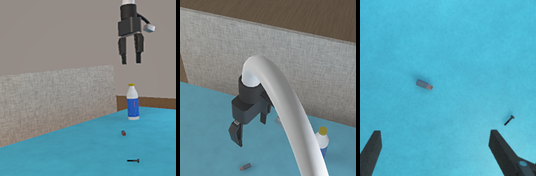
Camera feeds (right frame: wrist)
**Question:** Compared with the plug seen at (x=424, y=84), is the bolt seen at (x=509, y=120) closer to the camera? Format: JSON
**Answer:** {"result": false}

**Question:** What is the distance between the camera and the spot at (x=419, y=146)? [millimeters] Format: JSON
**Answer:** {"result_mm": 523}

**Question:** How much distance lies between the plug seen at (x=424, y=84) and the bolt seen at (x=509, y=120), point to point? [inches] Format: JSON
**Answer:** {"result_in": 10.9}

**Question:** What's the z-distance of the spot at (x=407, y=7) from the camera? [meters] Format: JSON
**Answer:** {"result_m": 0.376}

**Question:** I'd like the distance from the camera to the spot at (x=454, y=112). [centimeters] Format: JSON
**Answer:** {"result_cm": 49.4}

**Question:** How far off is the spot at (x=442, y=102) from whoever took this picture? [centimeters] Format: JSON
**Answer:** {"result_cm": 47.6}

